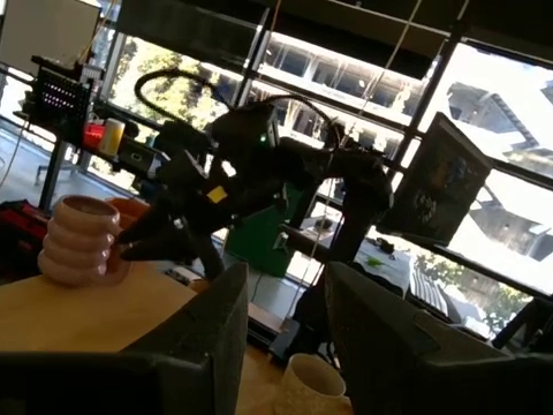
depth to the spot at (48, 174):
3.10 m
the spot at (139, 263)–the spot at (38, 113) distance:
2.43 m
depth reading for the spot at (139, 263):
0.64 m
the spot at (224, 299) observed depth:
0.08 m
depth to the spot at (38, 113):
2.47 m
